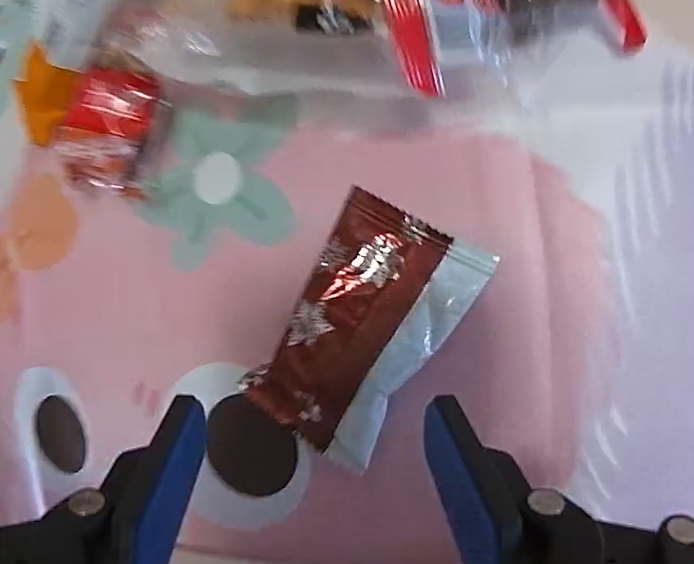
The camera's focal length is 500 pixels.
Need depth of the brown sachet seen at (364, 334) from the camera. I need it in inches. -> 5.8 inches
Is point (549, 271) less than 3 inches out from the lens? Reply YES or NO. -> NO
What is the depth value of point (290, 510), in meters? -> 0.160 meters
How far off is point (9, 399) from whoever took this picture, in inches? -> 8.4 inches
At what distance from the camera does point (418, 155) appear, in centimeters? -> 15.3 centimeters
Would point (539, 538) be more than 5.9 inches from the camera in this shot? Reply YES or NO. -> NO
